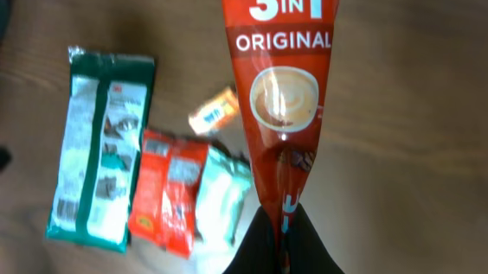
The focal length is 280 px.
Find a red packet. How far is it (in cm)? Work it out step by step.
Location: (174, 156)
Endpoints: (158, 245), (177, 139)
Size in pixels = √((177 − 158)² + (245 − 139)²) = 108 px
True size ≈ 15.9 cm
Distance = focal length × true size / size in pixels = 280 × 15.9 / 108 = 41.2 cm
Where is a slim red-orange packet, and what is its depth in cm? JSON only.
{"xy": [279, 1], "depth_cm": 7.1}
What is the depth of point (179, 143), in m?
0.418
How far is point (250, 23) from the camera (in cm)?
7.4
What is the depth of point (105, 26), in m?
0.449
